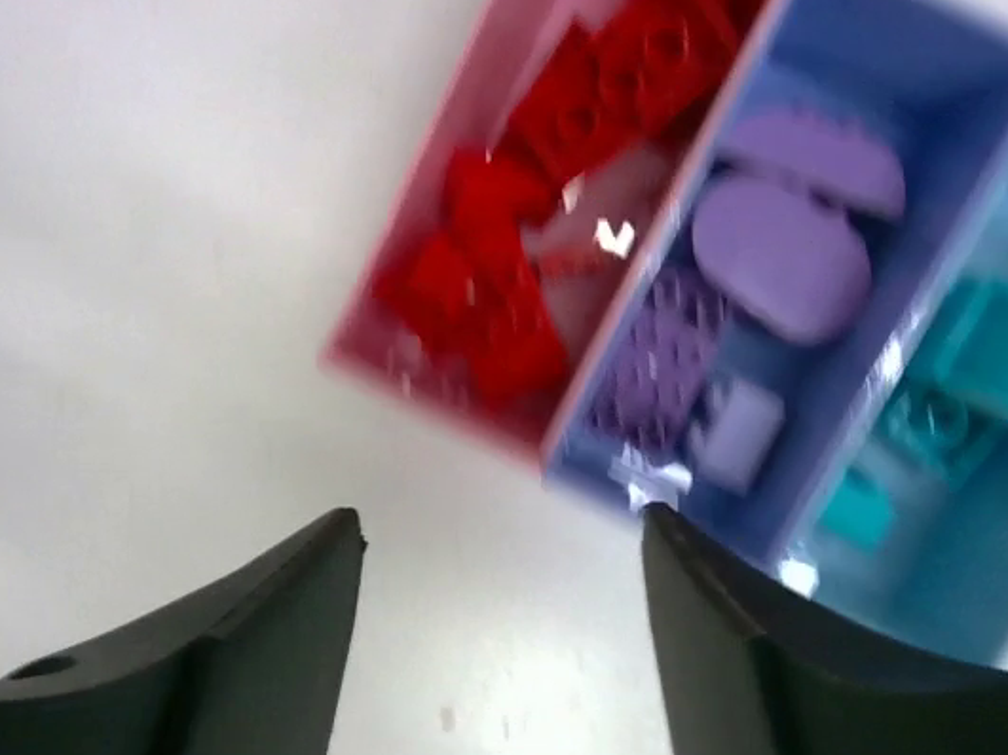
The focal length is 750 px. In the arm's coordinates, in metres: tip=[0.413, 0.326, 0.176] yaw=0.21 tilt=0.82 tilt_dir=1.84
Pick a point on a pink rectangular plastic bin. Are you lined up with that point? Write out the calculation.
Pink rectangular plastic bin: pixel (610, 209)
Spot straight below the gripper: (525, 477)
Gap right in the picture: about 0.028 m
Gap up in the picture: about 0.091 m
Picture right, in the arm's axes = (cos(yaw), sin(yaw)) = (cos(0.21), sin(0.21)) = (0.978, 0.208)
Picture up, in the arm's axes = (-sin(yaw), cos(yaw)) = (-0.208, 0.978)
Move = gap right * picture right + gap up * picture up = 0.028 * (0.978, 0.208) + 0.091 * (-0.208, 0.978) = (0.008, 0.095) m
Goal = tip + move = (0.413, 0.326) + (0.008, 0.095) = (0.421, 0.421) m
Length of the move = sqrt(0.008^2 + 0.095^2) = 0.095 m
Lined up (within 0.02 m)? 0.095 >= 0.02, so no
